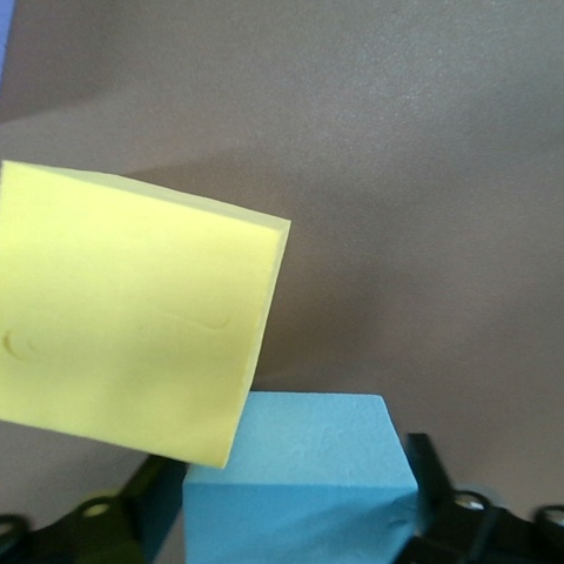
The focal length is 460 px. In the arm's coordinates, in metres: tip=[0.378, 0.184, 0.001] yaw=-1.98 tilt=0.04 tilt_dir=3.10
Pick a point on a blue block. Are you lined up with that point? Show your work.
Blue block: at (301, 482)
Going straight down, the gripper lands at: (296, 449)
Gap right in the picture ≈ 0.003 m
Gap up in the picture ≈ 0.016 m, ignoring height (the point only appears below the landing spot because of the viewpoint)
Picture right, in the arm's axes = (cos(yaw), sin(yaw)) = (cos(-1.98), sin(-1.98)) = (-0.398, -0.917)
Picture up, in the arm's axes = (-sin(yaw), cos(yaw)) = (0.917, -0.398)
Move = gap right × picture right + gap up × picture up = 0.003 × (-0.398, -0.917) + 0.016 × (0.917, -0.398) = (0.013, -0.009) m
New position = tip + move = (0.378, 0.184) + (0.013, -0.009) = (0.391, 0.175) m
Distance to move = √(0.013² + (-0.009)²) = 0.016 m
Lined up (within 0.02 m)? 0.016 < 0.02, so yes
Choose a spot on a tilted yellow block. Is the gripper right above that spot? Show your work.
Tilted yellow block: at (125, 319)
Going straight down, the gripper lands at: (296, 449)
Gap right in the picture ≈ -0.035 m
Gap up in the picture ≈ 0.061 m
Picture right, in the arm's axes = (cos(yaw), sin(yaw)) = (cos(-1.98), sin(-1.98)) = (-0.398, -0.917)
Picture up, in the arm's axes = (-sin(yaw), cos(yaw)) = (0.917, -0.398)
Move = gap right × picture right + gap up × picture up = -0.035 × (-0.398, -0.917) + 0.061 × (0.917, -0.398) = (0.070, 0.008) m
New position = tip + move = (0.378, 0.184) + (0.070, 0.008) = (0.448, 0.192) m
Distance to move = √(0.070² + 0.008²) = 0.070 m
Lined up (within 0.02 m)? 0.070 ≥ 0.02, so no
